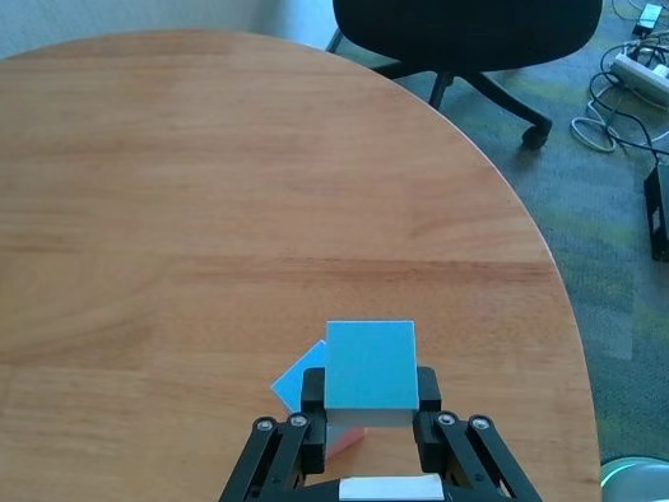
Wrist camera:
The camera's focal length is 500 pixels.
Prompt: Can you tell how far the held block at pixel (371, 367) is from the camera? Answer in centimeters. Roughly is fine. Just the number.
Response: 16

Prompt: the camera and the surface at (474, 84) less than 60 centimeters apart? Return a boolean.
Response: False

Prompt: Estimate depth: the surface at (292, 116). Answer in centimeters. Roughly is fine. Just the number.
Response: 38

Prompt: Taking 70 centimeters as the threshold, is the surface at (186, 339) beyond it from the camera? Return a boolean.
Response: False

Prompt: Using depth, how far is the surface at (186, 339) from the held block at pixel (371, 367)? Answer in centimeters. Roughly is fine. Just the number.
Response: 16

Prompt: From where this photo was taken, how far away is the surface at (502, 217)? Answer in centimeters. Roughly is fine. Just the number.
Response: 32

